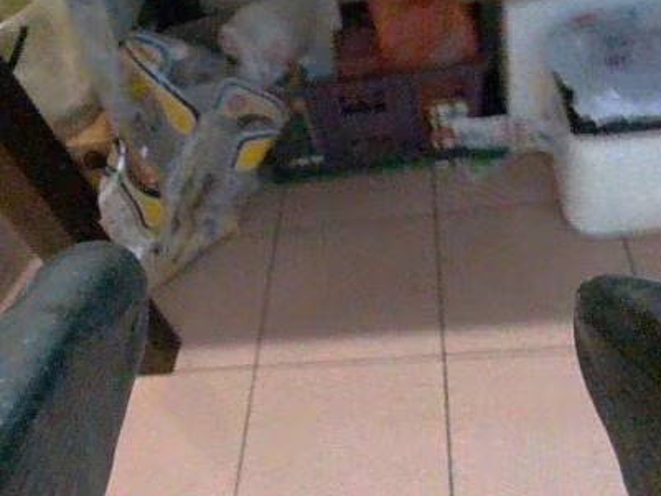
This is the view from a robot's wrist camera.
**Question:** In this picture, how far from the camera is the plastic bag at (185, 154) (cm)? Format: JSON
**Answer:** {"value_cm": 103.2}

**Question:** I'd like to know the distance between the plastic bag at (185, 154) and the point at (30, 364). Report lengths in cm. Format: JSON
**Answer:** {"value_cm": 99.8}

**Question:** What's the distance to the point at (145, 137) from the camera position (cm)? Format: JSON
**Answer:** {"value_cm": 109.4}

